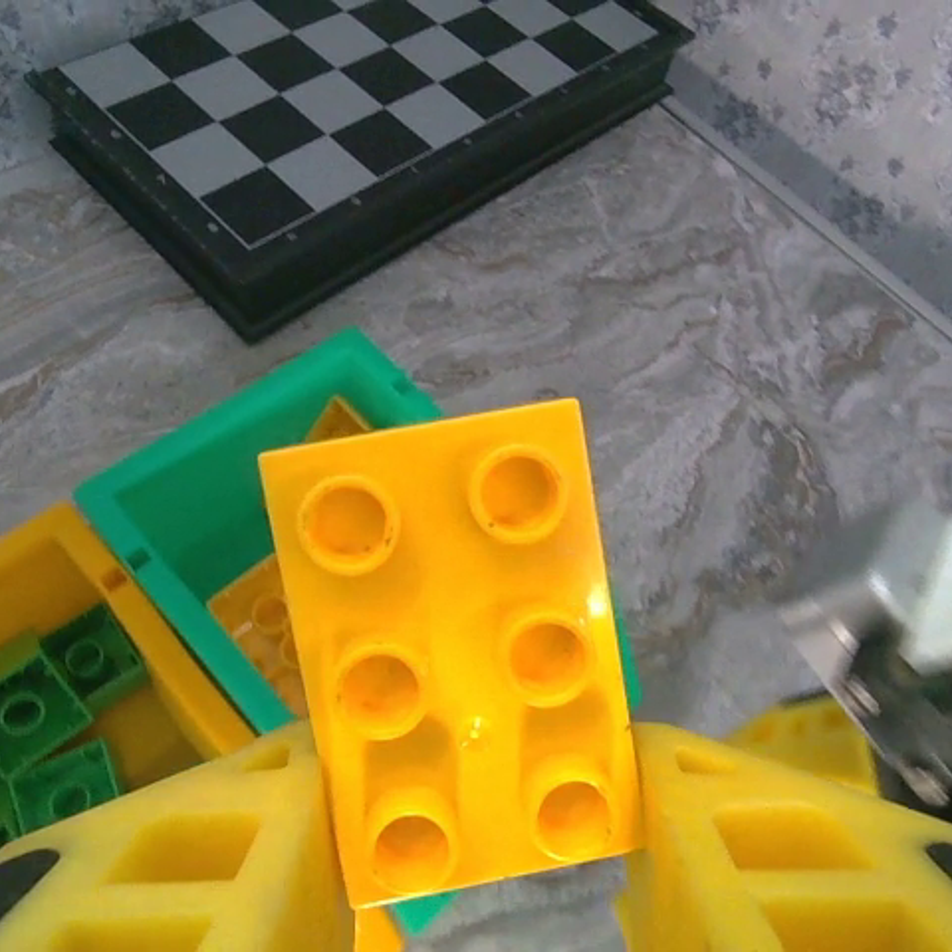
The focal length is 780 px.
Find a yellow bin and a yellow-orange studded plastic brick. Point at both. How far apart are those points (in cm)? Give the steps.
Yellow bin: pixel (42, 574), depth ≈ 25.6 cm
Yellow-orange studded plastic brick: pixel (439, 544), depth ≈ 7.5 cm
Offset across the image ≈ 14.2 cm
Depth offset = 25.6 − 7.5 = 18.1 cm
Straight-line distance = √(offset across the image² + depth offset²) = √(14.2² + 18.1²) = 23.0 cm
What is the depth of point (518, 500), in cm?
7.7
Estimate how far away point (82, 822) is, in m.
0.07
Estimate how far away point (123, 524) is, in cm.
25.2
